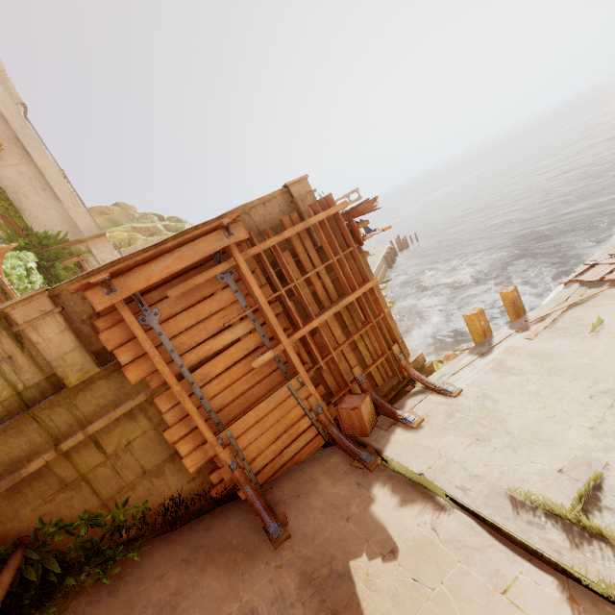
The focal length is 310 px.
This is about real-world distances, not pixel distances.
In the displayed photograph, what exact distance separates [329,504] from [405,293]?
19666 mm

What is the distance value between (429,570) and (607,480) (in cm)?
253

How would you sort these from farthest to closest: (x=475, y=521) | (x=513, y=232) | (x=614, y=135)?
(x=614, y=135)
(x=513, y=232)
(x=475, y=521)

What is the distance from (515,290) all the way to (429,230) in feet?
122

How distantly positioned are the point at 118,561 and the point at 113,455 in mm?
1558

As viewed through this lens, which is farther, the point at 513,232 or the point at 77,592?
the point at 513,232

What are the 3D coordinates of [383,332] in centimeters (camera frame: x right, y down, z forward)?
(190, 63, 766)

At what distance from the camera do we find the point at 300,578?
3.92 m

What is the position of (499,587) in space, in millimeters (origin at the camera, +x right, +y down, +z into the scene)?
(1982, 2896, 3180)

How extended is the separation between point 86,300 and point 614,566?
733 centimetres

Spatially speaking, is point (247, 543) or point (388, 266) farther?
point (388, 266)

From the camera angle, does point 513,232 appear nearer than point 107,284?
No

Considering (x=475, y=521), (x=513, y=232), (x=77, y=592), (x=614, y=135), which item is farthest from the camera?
(x=614, y=135)

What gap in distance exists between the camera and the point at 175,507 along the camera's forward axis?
518cm

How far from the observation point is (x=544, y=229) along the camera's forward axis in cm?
2255

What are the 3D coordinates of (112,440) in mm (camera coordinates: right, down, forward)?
(-3167, 2166, 5004)

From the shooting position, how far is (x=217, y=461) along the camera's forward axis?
5.36 m

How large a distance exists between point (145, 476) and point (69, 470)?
1.09 metres

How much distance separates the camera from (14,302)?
4.43 meters

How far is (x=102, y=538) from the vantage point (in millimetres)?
4879

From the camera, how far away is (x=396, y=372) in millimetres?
7496

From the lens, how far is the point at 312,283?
6.69m

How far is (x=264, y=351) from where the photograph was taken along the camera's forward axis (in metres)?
6.03
